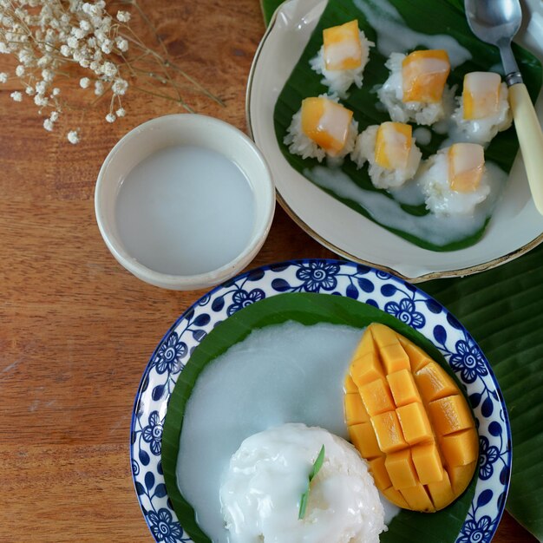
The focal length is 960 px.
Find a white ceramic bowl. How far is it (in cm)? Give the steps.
Position in the image: (171, 138)
Edges: (94, 199), (271, 179)
Apparent size = √((271 - 94)² + (199 - 179)²) = 178 px
True size ≈ 9.5 cm
Depth = focal length × true size / apparent size = 960 × 9.5 / 178 = 51.2 cm
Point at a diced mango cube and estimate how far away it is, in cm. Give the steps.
Position in the image: (326, 123)
Edges: (310, 98), (342, 149)
Apparent size = √((342 - 310)² + (149 - 98)²) = 60 px
True size ≈ 3.5 cm
Depth = focal length × true size / apparent size = 960 × 3.5 / 60 = 56.0 cm
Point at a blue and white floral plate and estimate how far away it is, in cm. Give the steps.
Position in the image: (336, 285)
Edges: (143, 374), (497, 384)
Apparent size = √((497 - 143)² + (384 - 374)²) = 354 px
True size ≈ 19.5 cm
Depth = focal length × true size / apparent size = 960 × 19.5 / 354 = 52.9 cm
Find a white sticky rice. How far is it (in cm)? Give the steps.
Position in the image: (411, 107)
Edges: (385, 81), (443, 118)
Apparent size = √((443 - 385)² + (118 - 81)²) = 69 px
True size ≈ 4.1 cm
Depth = focal length × true size / apparent size = 960 × 4.1 / 69 = 57.0 cm
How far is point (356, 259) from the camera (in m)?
0.54
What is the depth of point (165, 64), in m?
0.58
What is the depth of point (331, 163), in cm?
57.1
